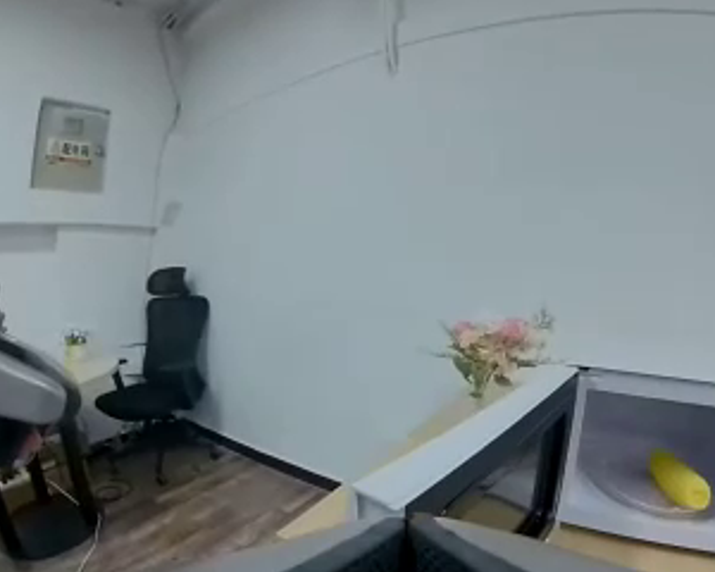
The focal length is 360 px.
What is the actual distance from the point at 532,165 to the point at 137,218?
2427mm

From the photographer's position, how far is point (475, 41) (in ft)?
4.223

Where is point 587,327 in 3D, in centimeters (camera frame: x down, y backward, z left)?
(12.6, -106.3, -77.5)

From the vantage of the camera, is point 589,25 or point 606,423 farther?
point 589,25

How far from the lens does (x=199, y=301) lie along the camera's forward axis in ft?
7.208

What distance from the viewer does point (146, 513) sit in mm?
1445

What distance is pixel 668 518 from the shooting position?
0.311 m

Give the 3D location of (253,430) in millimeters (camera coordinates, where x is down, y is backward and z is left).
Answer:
(836, -2013, 631)

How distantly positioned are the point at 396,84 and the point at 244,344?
1532mm

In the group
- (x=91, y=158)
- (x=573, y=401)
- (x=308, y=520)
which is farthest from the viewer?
(x=91, y=158)

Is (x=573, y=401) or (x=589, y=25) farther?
(x=589, y=25)

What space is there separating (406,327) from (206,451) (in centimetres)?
160.8

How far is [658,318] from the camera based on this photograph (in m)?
0.928

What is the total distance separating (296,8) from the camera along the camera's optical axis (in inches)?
72.68

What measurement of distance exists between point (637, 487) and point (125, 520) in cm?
198.5

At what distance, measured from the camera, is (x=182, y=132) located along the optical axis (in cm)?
241.7

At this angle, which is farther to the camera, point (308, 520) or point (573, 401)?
point (308, 520)

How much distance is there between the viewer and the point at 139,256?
238.1 cm

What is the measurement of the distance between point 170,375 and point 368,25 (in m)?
2.152

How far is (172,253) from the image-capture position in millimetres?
2443

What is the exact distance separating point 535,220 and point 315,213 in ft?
3.227

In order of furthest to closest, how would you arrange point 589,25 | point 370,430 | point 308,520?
point 370,430, point 589,25, point 308,520

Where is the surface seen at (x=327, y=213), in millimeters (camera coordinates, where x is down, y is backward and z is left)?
(-334, -1673, 139)
